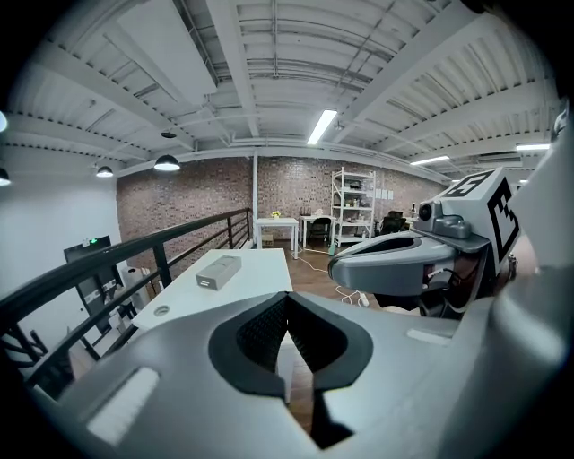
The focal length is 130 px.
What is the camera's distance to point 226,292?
528 millimetres

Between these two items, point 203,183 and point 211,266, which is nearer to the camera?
point 211,266

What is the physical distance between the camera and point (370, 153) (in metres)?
3.217

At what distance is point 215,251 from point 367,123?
12.359ft

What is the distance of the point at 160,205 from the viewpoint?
3337 millimetres

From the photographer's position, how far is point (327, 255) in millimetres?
2854

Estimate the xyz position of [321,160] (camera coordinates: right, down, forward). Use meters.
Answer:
(0.989, -1.849, 3.516)

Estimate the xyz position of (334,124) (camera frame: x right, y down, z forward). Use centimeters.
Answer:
(105.8, -227.4, 248.7)

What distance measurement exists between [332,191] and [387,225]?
1.714 meters

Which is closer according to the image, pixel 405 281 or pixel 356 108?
pixel 405 281

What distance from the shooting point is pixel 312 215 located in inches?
140.87

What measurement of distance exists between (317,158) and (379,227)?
2443mm

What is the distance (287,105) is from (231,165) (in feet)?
6.887

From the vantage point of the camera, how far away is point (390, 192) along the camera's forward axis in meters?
3.854

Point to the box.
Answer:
(219, 270)

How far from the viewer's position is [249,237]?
355.3cm

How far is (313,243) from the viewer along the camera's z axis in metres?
3.637
